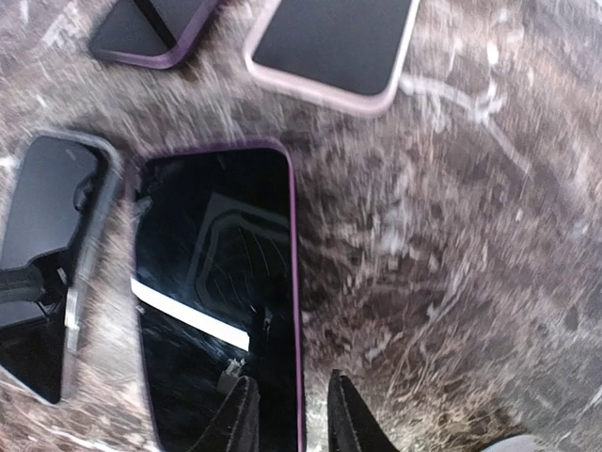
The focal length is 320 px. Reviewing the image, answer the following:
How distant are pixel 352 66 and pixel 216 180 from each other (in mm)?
84

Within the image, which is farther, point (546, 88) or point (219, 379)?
point (546, 88)

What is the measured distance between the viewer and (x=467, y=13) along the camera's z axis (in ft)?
0.509

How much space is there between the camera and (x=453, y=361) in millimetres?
139

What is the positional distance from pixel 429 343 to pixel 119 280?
0.507 ft

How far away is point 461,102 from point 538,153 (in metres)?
0.058

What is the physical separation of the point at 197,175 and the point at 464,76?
0.498 ft

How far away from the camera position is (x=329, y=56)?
140 mm

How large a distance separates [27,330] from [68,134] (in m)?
0.110

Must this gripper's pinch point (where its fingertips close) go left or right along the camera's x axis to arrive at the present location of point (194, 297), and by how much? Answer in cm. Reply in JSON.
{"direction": "left", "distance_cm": 3.9}

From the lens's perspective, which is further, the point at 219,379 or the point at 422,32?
the point at 422,32

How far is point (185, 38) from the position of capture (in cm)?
14.0

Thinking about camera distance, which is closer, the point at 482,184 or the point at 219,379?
the point at 219,379

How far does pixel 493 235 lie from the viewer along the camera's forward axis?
0.144m

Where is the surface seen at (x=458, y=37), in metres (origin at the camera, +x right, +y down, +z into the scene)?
(0.100, -0.114, 0.153)

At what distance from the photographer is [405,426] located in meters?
0.136

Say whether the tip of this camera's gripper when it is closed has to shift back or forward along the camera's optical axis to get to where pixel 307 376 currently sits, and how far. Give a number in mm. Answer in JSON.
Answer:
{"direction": "forward", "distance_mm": 45}

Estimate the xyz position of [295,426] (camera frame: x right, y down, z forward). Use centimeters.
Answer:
(0.1, 8.5, 12.0)

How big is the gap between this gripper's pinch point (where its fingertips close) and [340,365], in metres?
0.052

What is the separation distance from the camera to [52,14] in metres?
0.159

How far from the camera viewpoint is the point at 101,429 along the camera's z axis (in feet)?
0.445

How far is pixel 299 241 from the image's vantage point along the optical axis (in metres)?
0.144

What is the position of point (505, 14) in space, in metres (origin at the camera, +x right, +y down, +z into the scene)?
(0.148, -0.147, 0.156)

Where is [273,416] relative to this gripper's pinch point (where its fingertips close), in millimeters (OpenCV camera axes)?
(-8, 28, 27)

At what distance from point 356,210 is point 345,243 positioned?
0.052ft
